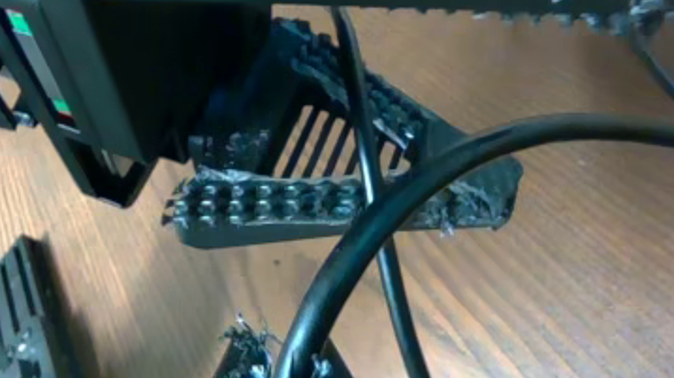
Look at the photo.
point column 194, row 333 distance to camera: 37 cm
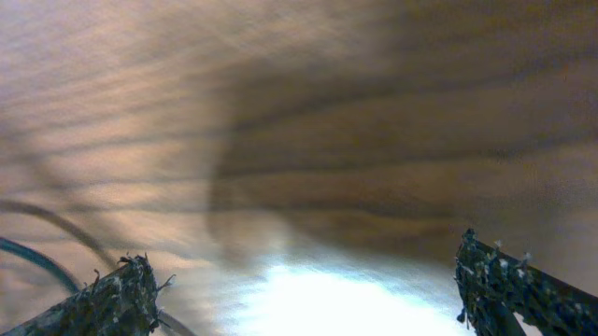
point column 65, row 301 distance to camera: 7 cm
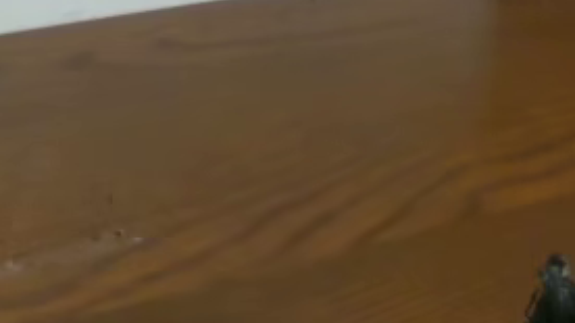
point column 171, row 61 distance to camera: 54 cm
